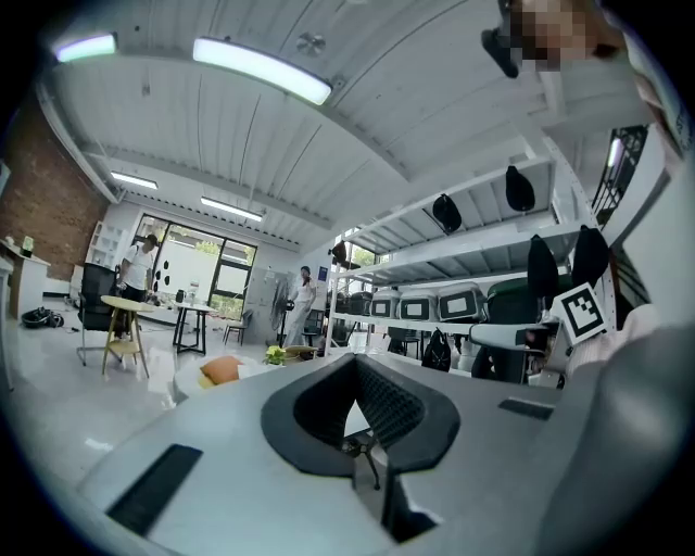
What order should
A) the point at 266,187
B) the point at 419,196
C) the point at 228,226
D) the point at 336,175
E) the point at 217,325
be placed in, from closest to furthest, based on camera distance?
the point at 419,196 → the point at 336,175 → the point at 266,187 → the point at 217,325 → the point at 228,226

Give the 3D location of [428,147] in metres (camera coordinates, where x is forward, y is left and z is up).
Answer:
(1.503, -0.890, 1.504)

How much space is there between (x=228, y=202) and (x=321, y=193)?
2.145 m

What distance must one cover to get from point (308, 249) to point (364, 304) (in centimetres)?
326.5

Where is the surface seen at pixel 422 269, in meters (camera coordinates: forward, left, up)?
(1.274, -0.583, 0.056)

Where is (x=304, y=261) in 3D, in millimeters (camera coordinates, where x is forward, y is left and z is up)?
(4979, 1459, 485)

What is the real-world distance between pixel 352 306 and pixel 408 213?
41.33 inches

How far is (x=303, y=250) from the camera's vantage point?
4.660 m

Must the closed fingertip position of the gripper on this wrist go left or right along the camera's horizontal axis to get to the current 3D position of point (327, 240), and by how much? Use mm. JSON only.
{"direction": "left", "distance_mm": 548}

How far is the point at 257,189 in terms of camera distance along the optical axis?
249.4 centimetres

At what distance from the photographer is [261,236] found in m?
4.181

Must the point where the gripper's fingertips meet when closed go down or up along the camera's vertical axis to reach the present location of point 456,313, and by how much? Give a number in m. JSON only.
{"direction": "down", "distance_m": 0.173}

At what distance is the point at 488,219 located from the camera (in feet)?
3.702

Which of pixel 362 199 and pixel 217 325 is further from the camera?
pixel 217 325

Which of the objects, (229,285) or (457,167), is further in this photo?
(229,285)

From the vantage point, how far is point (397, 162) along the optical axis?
5.901 feet

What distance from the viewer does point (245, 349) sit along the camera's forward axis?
112.57 inches

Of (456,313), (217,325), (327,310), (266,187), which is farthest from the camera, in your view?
(327,310)

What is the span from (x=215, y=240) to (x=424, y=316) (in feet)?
16.897

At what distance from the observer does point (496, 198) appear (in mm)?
887

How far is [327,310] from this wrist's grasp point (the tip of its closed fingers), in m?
5.112

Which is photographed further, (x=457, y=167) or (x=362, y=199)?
(x=362, y=199)

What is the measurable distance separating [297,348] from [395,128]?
2.420 m

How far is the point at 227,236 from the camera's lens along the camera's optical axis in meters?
3.870

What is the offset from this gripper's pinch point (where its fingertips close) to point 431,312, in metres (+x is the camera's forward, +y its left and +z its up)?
(0.903, -0.524, -0.183)

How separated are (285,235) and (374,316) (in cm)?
384.7

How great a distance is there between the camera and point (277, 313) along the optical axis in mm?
2121
